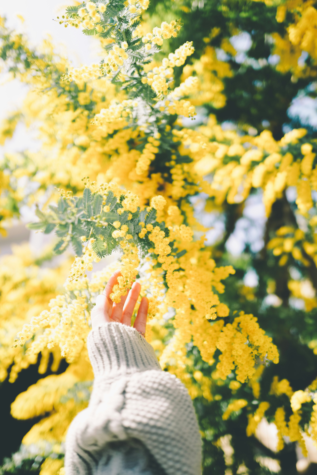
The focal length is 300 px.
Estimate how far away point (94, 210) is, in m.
0.429
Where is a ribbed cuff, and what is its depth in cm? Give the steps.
Pixel: (119, 351)
Edge pixels: (87, 344), (158, 362)
Size in the image = √((158 - 87)² + (362 - 344)²) = 73 px
Real size ≈ 10.5 cm
Distance from the camera = focal length × real size / size in the image = 300 × 10.5 / 73 = 43.2 cm
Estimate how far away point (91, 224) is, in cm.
43.6
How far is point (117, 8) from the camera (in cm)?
47.0
